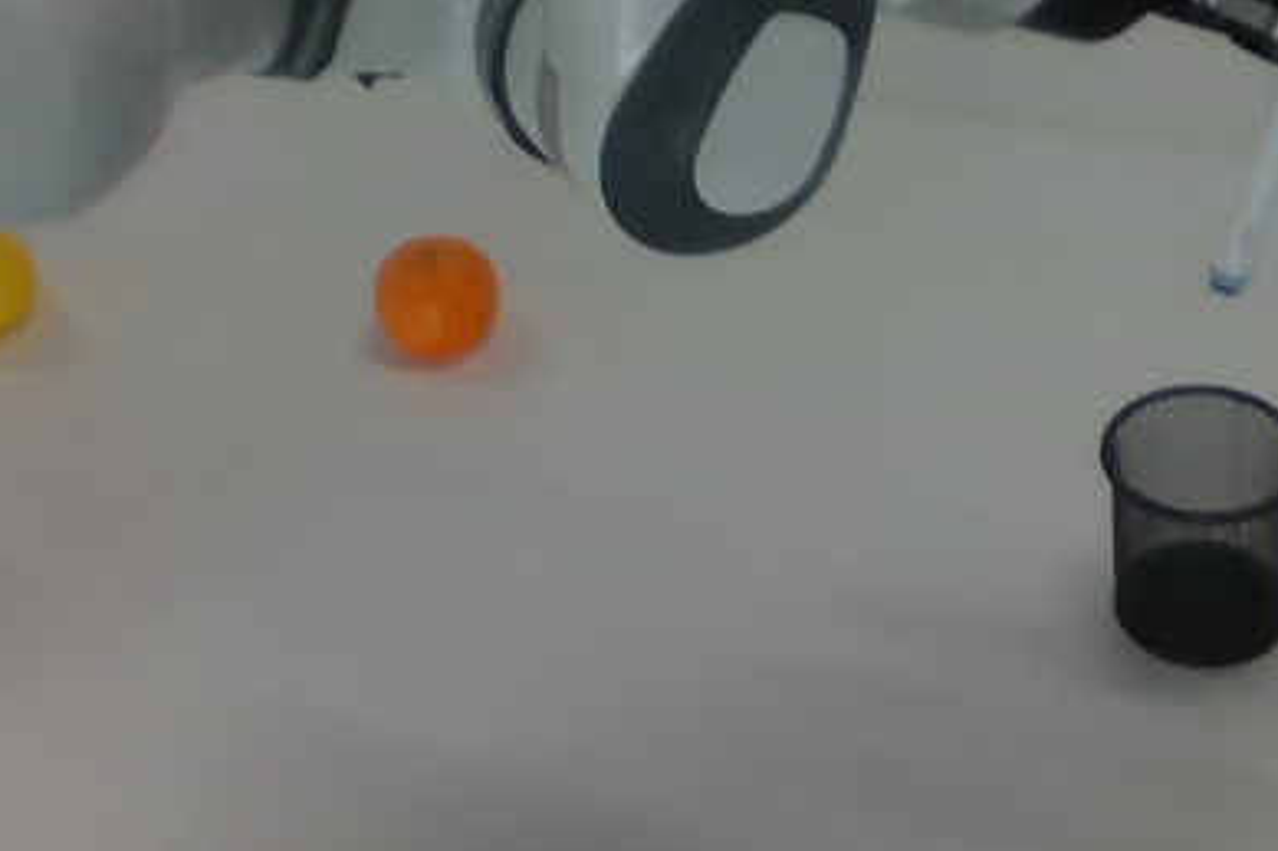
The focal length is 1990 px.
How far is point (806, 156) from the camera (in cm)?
63.6
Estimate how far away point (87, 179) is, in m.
0.539
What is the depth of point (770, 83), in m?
0.616
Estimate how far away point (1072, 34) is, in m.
0.715
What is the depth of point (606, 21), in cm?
61.4
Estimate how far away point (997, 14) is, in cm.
67.8
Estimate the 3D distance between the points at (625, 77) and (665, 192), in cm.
3.9
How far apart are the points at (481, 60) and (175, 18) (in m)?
0.160
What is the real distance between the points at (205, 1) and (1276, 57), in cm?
37.1
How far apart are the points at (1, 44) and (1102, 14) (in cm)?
37.7
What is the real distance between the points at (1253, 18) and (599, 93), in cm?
24.6
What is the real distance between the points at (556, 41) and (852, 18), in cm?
9.4
